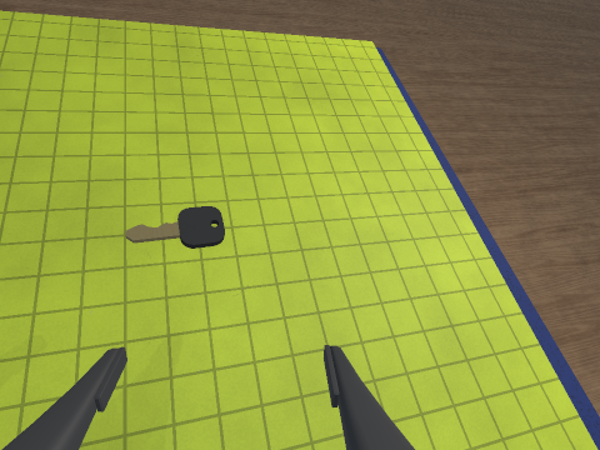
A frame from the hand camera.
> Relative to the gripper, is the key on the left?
Yes.
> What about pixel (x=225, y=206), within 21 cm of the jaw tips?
Yes.
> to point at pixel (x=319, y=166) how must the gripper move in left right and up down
Right by 3.9 cm / up by 0.3 cm.
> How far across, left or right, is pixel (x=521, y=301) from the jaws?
Right by 14.1 cm.
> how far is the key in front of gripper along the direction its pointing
Around 9.0 cm.
